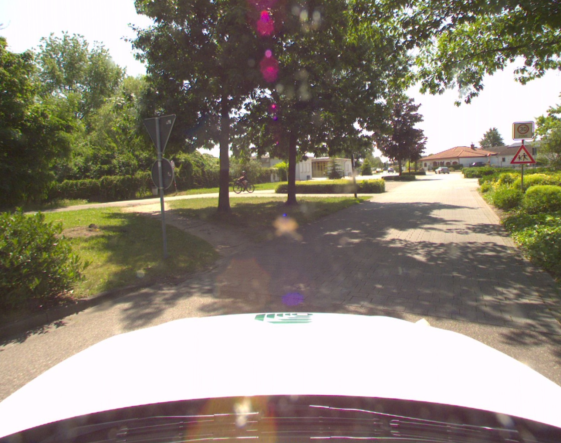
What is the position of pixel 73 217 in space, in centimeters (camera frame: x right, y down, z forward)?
(-762, -18, 1322)

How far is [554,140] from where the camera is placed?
96.7 ft

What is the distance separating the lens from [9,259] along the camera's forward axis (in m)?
4.00

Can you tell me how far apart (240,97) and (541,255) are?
28.3 feet

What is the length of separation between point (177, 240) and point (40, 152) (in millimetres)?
12625

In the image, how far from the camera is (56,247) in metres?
4.60

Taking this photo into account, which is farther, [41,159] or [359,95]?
[41,159]

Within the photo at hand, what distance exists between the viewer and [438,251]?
22.4 ft

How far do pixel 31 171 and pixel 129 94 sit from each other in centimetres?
1147

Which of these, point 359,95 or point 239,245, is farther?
point 359,95

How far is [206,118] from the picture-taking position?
44.8 ft

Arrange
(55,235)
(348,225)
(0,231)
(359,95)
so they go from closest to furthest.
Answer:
(0,231) → (55,235) → (348,225) → (359,95)

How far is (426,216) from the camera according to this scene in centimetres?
1130

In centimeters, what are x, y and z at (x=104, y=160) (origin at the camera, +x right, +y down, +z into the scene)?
(-1328, -457, 2662)

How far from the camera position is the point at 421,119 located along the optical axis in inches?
1628

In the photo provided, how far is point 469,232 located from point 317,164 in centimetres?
5795

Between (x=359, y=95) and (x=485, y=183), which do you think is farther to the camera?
(x=485, y=183)

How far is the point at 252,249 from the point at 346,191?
54.2 ft

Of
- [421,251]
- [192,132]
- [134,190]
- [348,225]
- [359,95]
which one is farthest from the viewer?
[134,190]

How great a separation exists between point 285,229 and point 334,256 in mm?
3484

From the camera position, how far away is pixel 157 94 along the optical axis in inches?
413

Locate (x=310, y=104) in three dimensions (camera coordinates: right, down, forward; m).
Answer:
(1.06, -4.21, 12.60)

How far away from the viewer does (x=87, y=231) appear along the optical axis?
972 cm
